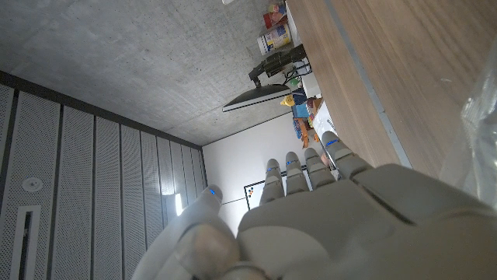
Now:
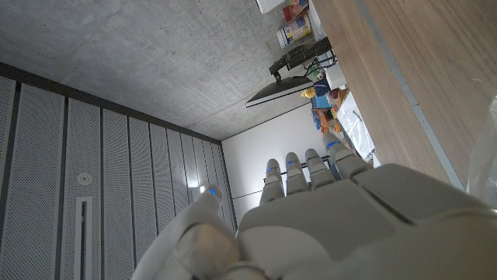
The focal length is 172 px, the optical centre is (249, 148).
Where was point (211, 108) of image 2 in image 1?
[191, 112]
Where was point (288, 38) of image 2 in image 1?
[268, 45]
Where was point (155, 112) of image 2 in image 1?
[128, 113]
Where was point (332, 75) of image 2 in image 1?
[308, 83]
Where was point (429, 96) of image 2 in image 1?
[395, 101]
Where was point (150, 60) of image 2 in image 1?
[120, 56]
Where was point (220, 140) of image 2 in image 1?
[200, 145]
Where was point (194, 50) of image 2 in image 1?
[171, 49]
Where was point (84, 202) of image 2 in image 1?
[29, 212]
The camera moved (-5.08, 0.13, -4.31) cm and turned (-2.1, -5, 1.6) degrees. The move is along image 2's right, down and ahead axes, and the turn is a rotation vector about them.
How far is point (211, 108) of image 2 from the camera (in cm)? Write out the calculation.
Same point in image 1: (191, 112)
Lens distortion: small
Corrected for the turn = (191, 112) rotated by (2.1, 5, -1.6) degrees = (206, 108)
Disparity in x = 206 − 211 = -5 px, too small to triangulate
Depth ≈ 189.7 cm
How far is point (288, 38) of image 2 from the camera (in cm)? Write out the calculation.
Same point in image 1: (268, 45)
Lens distortion: small, but non-square pixels can throw off triangulation
Depth ≈ 115.0 cm
